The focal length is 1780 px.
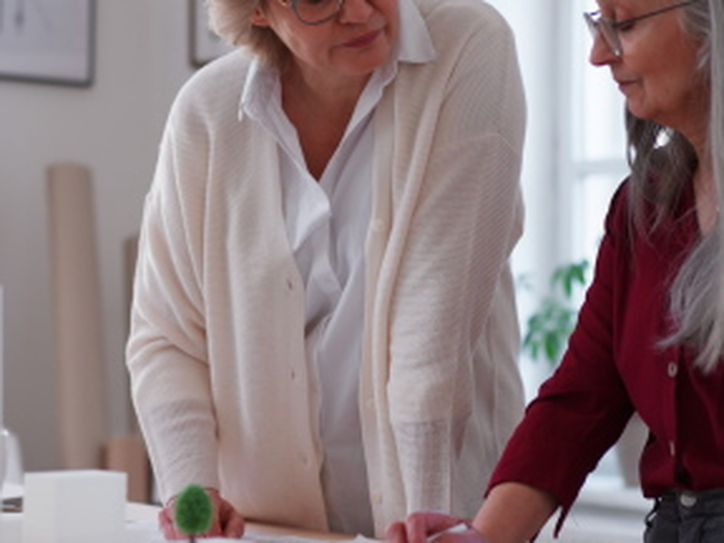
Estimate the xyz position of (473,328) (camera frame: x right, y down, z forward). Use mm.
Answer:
(144, 73, 2303)

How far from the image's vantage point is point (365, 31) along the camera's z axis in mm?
2249

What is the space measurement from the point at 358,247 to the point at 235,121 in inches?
9.6

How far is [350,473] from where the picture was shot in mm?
2349

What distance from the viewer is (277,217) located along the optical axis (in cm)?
232

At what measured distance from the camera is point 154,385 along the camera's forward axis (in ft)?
7.75

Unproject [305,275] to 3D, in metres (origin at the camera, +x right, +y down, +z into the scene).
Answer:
(-0.07, 0.00, 2.33)

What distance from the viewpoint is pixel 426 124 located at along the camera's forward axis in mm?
2275

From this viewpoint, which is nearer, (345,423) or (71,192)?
(345,423)

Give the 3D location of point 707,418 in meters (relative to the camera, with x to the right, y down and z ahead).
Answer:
(0.36, 0.15, 1.87)

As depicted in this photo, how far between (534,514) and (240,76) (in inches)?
31.0

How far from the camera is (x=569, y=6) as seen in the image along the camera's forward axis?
4.27 m

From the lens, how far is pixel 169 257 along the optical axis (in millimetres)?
2403

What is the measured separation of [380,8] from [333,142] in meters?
0.21

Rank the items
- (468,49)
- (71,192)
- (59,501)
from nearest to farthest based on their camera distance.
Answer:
(59,501) → (468,49) → (71,192)

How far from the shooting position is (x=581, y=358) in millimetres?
2045

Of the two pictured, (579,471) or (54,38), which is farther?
(54,38)

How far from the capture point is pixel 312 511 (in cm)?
232

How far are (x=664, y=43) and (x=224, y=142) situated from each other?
28.1 inches

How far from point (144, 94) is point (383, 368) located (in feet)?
9.69

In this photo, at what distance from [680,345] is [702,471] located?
0.43 feet

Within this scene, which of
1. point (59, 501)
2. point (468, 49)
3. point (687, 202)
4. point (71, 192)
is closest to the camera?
point (59, 501)

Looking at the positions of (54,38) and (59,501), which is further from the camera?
(54,38)
